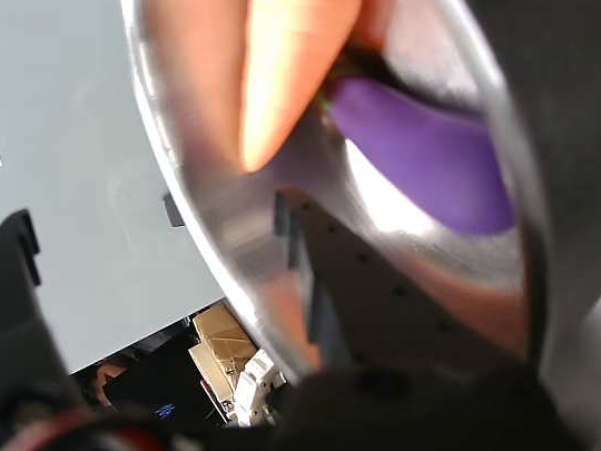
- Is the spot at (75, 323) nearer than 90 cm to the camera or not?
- Yep.
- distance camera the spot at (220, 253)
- ~23.9 cm.
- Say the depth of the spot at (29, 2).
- ~33.1 cm.
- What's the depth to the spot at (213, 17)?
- ~20.0 cm.
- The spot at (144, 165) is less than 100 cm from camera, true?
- Yep.
